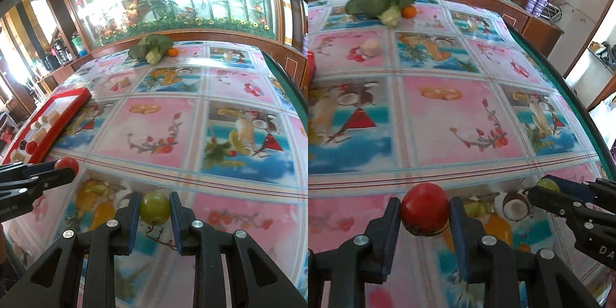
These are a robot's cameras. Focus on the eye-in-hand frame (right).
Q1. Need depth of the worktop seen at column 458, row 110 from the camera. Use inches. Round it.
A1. 9

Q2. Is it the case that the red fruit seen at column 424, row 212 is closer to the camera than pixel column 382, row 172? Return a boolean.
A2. True

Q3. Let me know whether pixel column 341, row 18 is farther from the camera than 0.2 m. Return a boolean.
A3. True

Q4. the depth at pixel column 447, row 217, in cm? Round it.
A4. 11

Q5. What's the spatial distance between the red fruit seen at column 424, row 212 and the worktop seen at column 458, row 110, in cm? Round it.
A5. 14

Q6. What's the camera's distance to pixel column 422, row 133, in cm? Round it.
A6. 19

